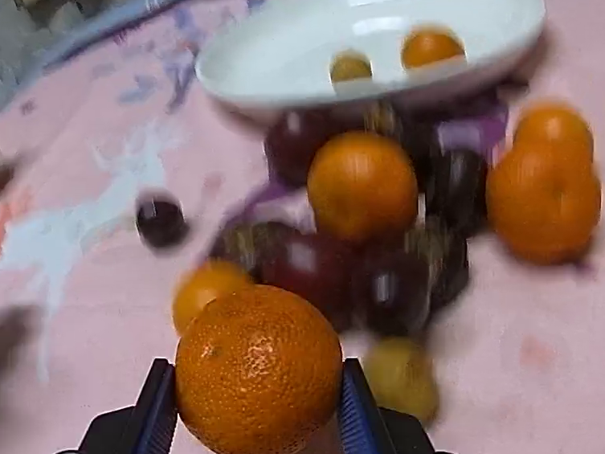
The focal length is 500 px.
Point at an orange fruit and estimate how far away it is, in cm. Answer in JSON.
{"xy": [256, 361], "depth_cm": 10.5}
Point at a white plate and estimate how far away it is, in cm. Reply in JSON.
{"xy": [265, 64], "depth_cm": 37.8}
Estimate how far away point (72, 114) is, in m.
0.482
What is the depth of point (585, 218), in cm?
14.5
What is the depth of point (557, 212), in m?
0.147
